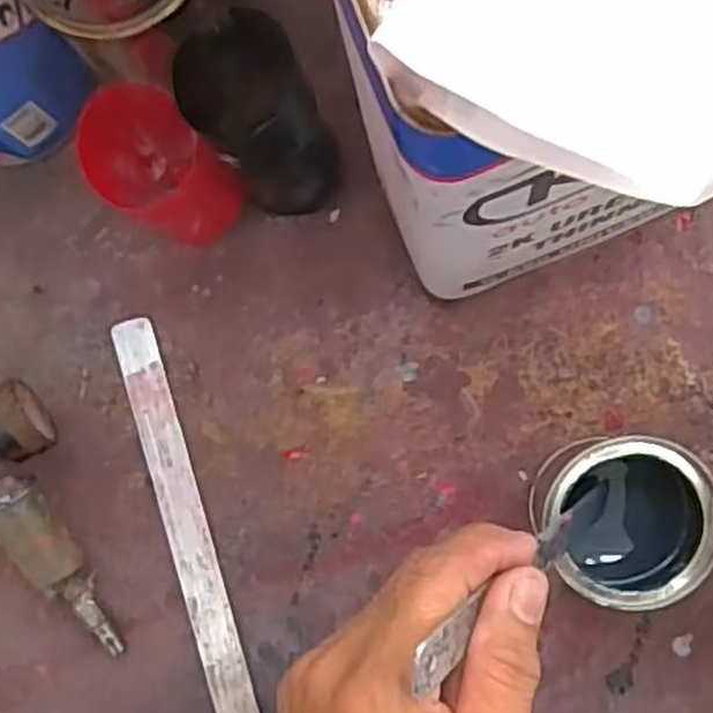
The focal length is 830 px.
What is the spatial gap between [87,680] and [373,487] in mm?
211

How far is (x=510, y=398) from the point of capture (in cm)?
46.3

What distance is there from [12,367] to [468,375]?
0.891 ft

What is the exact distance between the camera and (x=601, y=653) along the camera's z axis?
17.40 inches

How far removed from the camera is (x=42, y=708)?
0.48 metres

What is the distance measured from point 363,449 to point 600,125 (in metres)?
0.28

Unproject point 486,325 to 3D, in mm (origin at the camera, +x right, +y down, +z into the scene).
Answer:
(71, -14, 470)

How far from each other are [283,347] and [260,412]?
3.9cm

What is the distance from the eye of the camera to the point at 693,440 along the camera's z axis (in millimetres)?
449

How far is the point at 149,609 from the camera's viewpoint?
1.541 feet

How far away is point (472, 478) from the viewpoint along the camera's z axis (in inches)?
18.17

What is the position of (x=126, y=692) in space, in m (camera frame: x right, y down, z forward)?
(-0.138, 0.201, 0.467)

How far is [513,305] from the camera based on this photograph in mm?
470

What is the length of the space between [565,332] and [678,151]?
0.26m

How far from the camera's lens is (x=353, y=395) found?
47.5 centimetres

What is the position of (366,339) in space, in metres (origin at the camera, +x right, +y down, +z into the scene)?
(0.005, -0.007, 0.478)

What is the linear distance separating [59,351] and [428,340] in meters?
0.22

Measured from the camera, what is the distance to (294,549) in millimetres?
468
